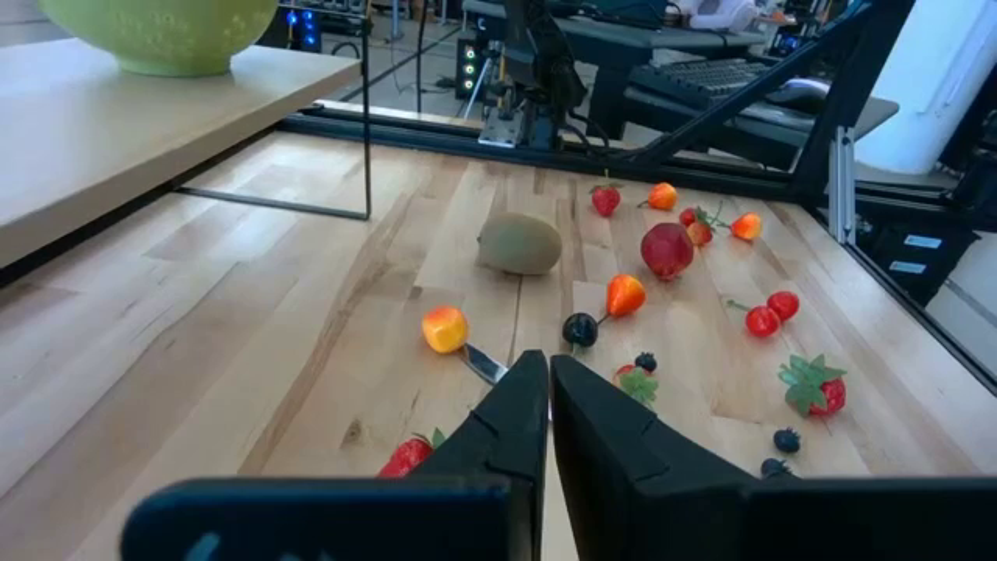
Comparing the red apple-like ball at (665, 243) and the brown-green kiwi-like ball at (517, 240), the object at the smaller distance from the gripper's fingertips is the brown-green kiwi-like ball.
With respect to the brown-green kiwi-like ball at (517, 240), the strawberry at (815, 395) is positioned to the right in the frame.
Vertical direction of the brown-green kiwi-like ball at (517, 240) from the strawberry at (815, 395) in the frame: up
